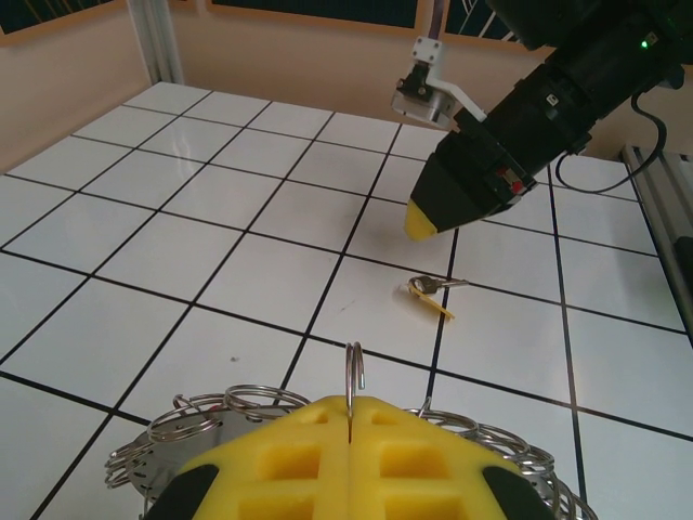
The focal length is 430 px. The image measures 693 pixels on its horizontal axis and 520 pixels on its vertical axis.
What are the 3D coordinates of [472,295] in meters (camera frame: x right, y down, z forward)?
(0.112, 0.029, 0.373)

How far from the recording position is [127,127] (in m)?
0.569

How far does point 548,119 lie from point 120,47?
25.37 inches

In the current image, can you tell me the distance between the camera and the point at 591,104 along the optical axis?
10.19 inches

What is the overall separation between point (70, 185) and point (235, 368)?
1.033ft

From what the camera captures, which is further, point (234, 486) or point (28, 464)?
point (28, 464)

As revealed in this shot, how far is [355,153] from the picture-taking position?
54.4 cm

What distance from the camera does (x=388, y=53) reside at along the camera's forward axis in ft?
2.002

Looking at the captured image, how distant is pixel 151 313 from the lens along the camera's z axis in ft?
1.129

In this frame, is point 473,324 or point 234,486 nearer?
point 234,486

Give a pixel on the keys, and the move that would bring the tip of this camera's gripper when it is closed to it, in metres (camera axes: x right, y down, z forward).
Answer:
(431, 290), offset (0.074, -0.010, 0.278)

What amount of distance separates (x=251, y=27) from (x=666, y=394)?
2.225 feet

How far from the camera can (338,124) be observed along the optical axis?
604 millimetres

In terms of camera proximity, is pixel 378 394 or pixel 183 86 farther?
pixel 183 86

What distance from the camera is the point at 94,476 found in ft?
0.831

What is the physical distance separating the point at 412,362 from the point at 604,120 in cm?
48.9

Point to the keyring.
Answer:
(201, 420)

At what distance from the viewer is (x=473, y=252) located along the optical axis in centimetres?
41.5

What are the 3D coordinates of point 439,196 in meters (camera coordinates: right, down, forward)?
(0.069, -0.048, 0.314)
